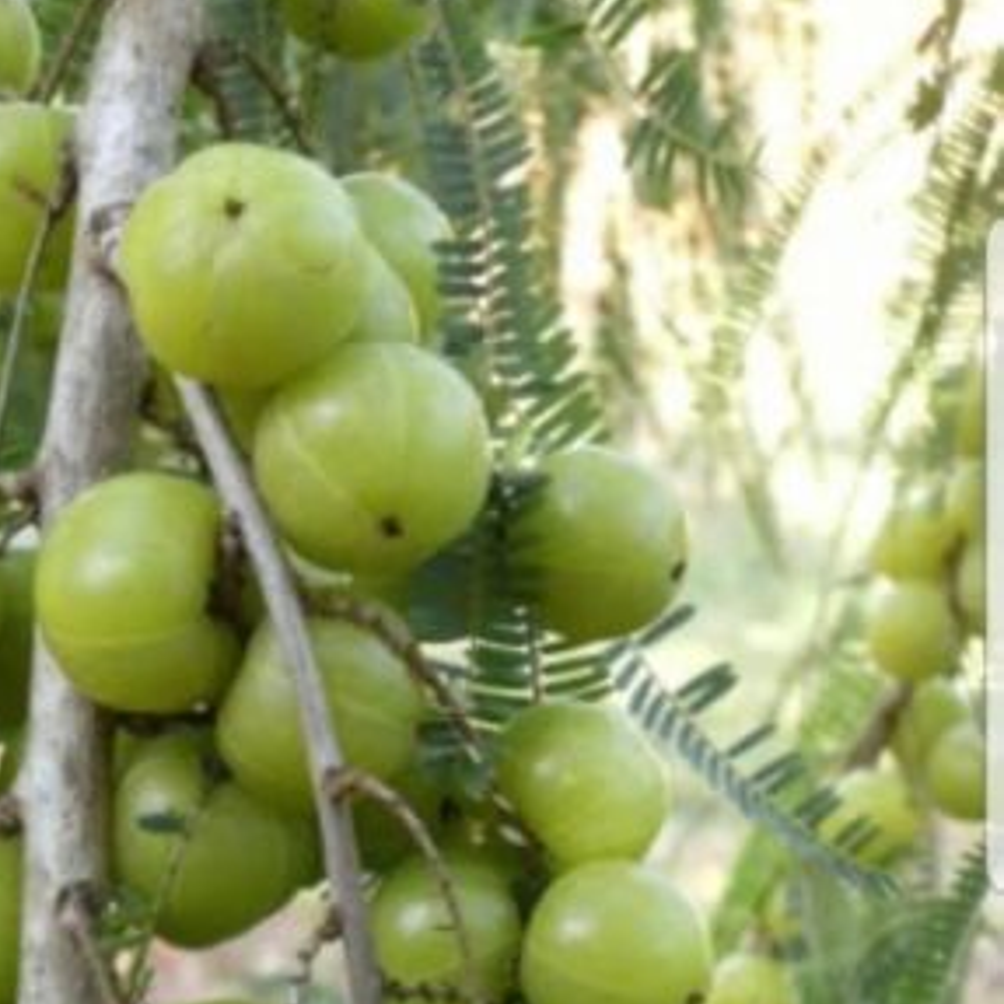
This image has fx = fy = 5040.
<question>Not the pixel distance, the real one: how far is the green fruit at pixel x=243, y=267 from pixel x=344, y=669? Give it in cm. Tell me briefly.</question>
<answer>Just about 5.4 cm.</answer>
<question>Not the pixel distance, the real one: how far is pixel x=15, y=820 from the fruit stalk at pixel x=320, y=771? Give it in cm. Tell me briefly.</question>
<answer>Just about 5.4 cm.</answer>
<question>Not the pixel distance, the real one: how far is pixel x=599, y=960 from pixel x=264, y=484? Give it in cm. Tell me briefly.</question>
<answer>Just about 7.8 cm.</answer>
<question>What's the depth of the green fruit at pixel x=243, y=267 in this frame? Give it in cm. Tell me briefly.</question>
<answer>About 64.8 cm from the camera.</answer>
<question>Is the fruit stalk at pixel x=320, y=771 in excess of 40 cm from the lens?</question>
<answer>Yes</answer>
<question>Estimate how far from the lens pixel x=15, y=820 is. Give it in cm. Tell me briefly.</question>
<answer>About 67.3 cm.</answer>
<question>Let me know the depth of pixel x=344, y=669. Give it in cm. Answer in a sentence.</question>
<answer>I'd say 66.2 cm.</answer>
